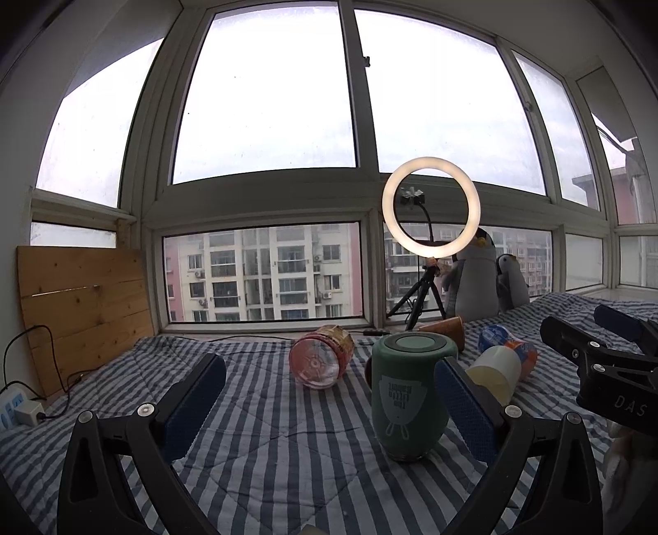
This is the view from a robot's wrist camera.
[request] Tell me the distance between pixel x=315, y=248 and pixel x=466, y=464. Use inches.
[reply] 25.7 inches
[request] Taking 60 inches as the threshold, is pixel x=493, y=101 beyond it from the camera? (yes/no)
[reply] no
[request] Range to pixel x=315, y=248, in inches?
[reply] 29.0 inches
